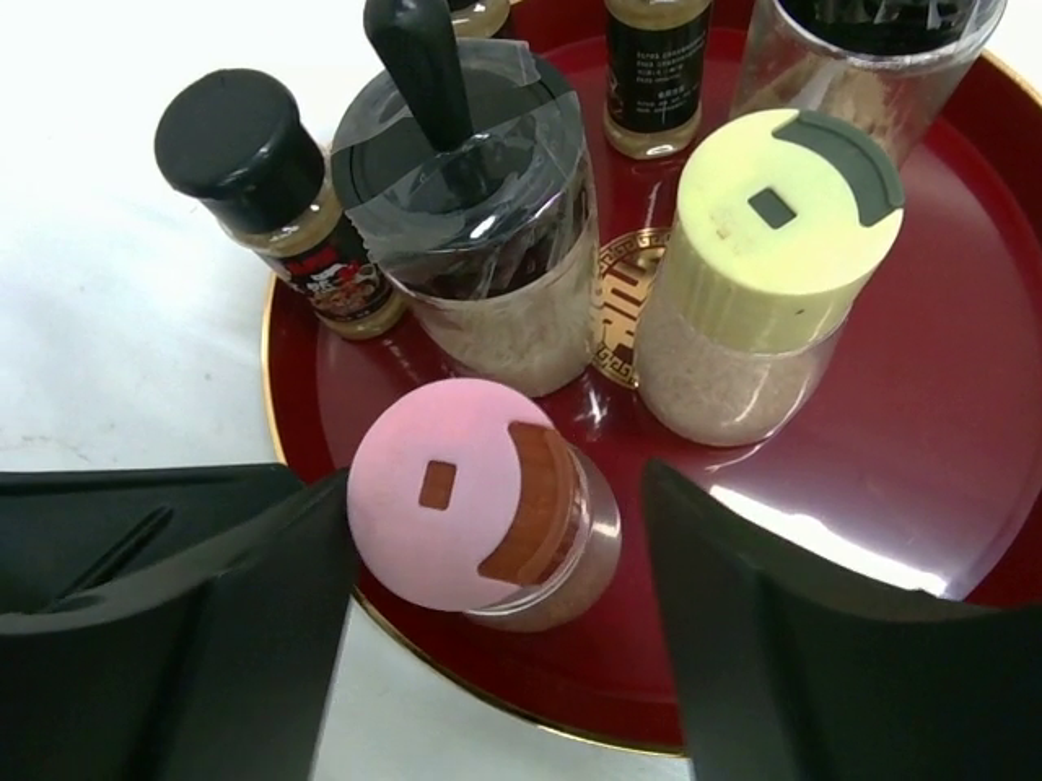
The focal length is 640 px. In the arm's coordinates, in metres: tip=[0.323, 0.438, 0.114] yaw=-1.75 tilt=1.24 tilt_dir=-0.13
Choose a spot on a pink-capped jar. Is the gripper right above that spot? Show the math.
Pink-capped jar: pixel (448, 505)
Going straight down, the gripper lands at: (502, 479)
Gap right in the image ≈ -0.006 m
Gap up in the image ≈ -0.010 m
Image right, in the arm's axes = (cos(yaw), sin(yaw)) = (cos(-1.75), sin(-1.75)) = (-0.178, -0.984)
Image up, in the arm's axes = (-sin(yaw), cos(yaw)) = (0.984, -0.178)
Move = gap right × image right + gap up × image up = -0.006 × (-0.178, -0.984) + (-0.010) × (0.984, -0.178) = (-0.009, 0.008) m
New position = tip + move = (0.323, 0.438) + (-0.009, 0.008) = (0.314, 0.446) m
Length of the move = √((-0.009)² + 0.008²) = 0.012 m
Lined up (within 0.02 m)? 0.012 < 0.02, so yes
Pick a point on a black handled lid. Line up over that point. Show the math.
Black handled lid: pixel (464, 212)
Going straight down, the gripper lands at: (502, 479)
Gap right in the image ≈ -0.003 m
Gap up in the image ≈ 0.053 m
Image right, in the arm's axes = (cos(yaw), sin(yaw)) = (cos(-1.75), sin(-1.75)) = (-0.178, -0.984)
Image up, in the arm's axes = (-sin(yaw), cos(yaw)) = (0.984, -0.178)
Move = gap right × image right + gap up × image up = -0.003 × (-0.178, -0.984) + 0.053 × (0.984, -0.178) = (0.053, -0.006) m
New position = tip + move = (0.323, 0.438) + (0.053, -0.006) = (0.376, 0.432) m
Length of the move = √(0.053² + (-0.006)²) = 0.053 m
Already lined up (within 0.02 m)? 0.053 ≥ 0.02, so no
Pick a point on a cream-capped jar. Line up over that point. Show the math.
Cream-capped jar: pixel (764, 277)
Going straight down, the gripper lands at: (502, 479)
Gap right in the image ≈ 0.059 m
Gap up in the image ≈ 0.033 m
Image right, in the arm's axes = (cos(yaw), sin(yaw)) = (cos(-1.75), sin(-1.75)) = (-0.178, -0.984)
Image up, in the arm's axes = (-sin(yaw), cos(yaw)) = (0.984, -0.178)
Move = gap right × image right + gap up × image up = 0.059 × (-0.178, -0.984) + 0.033 × (0.984, -0.178) = (0.022, -0.064) m
New position = tip + move = (0.323, 0.438) + (0.022, -0.064) = (0.345, 0.374) m
Length of the move = √(0.022² + (-0.064)²) = 0.068 m
Already lined up (within 0.02 m)? 0.068 ≥ 0.02, so no
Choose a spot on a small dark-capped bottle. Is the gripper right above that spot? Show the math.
Small dark-capped bottle: pixel (269, 179)
Going straight down, the gripper lands at: (502, 479)
Gap right in the image ≈ -0.059 m
Gap up in the image ≈ 0.081 m
Image right, in the arm's axes = (cos(yaw), sin(yaw)) = (cos(-1.75), sin(-1.75)) = (-0.178, -0.984)
Image up, in the arm's axes = (-sin(yaw), cos(yaw)) = (0.984, -0.178)
Move = gap right × image right + gap up × image up = -0.059 × (-0.178, -0.984) + 0.081 × (0.984, -0.178) = (0.090, 0.044) m
New position = tip + move = (0.323, 0.438) + (0.090, 0.044) = (0.413, 0.482) m
Length of the move = √(0.090² + 0.044²) = 0.100 m
Lined up (within 0.02 m)? 0.100 ≥ 0.02, so no
